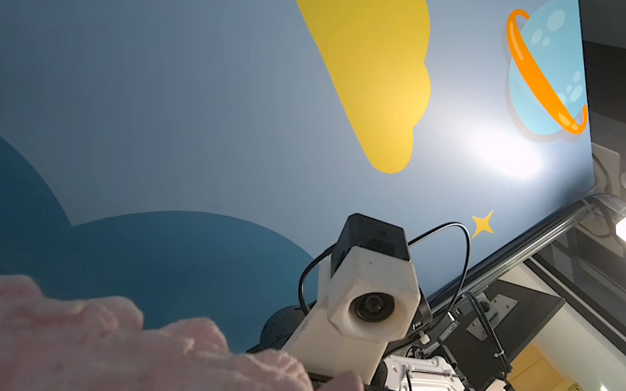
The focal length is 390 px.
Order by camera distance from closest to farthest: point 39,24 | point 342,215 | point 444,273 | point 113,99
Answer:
point 39,24, point 113,99, point 342,215, point 444,273

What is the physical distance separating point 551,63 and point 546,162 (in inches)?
7.01

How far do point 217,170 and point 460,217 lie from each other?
17.44 inches

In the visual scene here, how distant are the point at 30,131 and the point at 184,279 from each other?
0.899 ft

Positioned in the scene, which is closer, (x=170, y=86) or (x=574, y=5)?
(x=170, y=86)

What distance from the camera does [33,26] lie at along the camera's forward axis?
47.1 centimetres

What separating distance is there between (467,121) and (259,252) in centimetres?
40.6

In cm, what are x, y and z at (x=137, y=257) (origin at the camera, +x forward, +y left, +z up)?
(62.2, 25.4, -8.7)

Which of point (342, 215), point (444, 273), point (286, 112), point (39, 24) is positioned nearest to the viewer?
point (39, 24)

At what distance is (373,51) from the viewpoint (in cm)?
56.1

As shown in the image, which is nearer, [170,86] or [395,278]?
[395,278]

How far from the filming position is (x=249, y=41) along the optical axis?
20.62 inches

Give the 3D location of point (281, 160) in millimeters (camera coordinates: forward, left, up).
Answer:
(604, 43, 47)

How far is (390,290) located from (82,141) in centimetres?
49.1

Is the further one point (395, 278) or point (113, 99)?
point (113, 99)

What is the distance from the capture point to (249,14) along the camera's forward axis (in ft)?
1.678

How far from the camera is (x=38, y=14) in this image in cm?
46.7

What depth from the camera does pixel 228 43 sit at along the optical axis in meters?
0.520

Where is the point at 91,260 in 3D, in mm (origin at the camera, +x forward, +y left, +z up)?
(608, 310, -88)

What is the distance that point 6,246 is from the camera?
57.2 cm

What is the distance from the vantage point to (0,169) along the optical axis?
0.527 metres

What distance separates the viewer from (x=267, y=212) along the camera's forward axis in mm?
636

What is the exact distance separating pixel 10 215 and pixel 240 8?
0.381 metres
